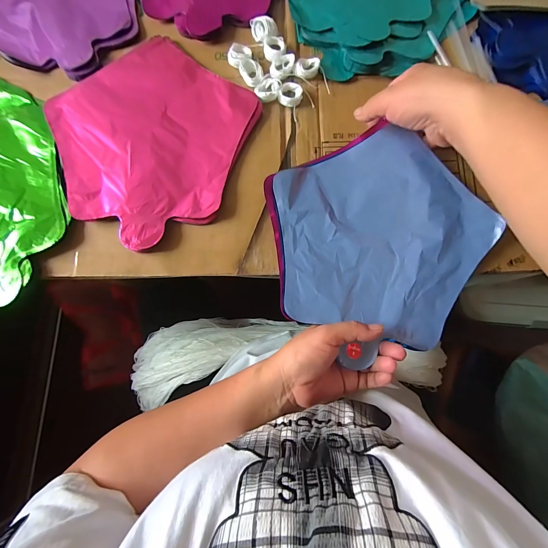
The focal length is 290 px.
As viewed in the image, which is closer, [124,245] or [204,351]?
[124,245]

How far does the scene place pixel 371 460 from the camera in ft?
0.592

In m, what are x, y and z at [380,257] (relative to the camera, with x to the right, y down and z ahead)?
(0.116, -0.018, 0.319)

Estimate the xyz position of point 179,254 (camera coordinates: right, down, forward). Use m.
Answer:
(-0.105, -0.022, 0.327)

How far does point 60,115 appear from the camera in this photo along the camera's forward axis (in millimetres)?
356

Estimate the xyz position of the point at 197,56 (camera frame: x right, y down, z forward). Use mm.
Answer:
(-100, -281, 382)

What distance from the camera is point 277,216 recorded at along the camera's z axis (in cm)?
32.9

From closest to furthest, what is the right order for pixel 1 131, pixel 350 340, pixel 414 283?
pixel 350 340 → pixel 414 283 → pixel 1 131

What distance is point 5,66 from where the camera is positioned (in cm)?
38.7

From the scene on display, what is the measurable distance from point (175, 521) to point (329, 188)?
31.6 cm

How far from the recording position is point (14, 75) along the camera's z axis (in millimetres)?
382

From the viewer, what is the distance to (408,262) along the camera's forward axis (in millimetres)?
313

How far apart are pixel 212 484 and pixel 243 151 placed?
31.9cm

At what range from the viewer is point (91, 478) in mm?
247

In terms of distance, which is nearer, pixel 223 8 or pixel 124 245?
pixel 124 245

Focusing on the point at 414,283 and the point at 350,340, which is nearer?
the point at 350,340

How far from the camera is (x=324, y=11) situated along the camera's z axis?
382mm

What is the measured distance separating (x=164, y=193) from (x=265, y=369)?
22.0 cm

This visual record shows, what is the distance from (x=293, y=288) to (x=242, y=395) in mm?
117

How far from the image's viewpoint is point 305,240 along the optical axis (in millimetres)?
326

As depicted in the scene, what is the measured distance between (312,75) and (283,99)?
0.049m

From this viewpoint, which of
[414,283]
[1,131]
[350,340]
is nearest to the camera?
[350,340]

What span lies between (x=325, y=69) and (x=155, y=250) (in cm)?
31.1
